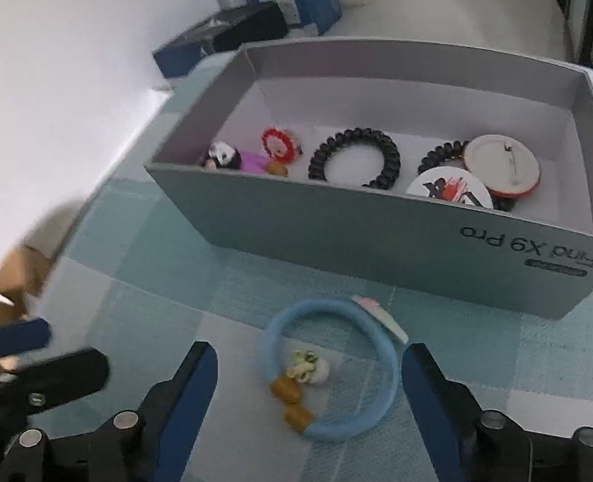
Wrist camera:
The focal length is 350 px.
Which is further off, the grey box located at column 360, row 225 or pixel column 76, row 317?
pixel column 76, row 317
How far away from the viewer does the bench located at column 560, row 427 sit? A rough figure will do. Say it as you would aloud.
nine centimetres
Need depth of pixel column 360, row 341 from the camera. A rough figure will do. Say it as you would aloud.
fourteen centimetres
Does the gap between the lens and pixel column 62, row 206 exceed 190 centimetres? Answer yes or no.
no
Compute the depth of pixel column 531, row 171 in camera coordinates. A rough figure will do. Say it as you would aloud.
fourteen centimetres
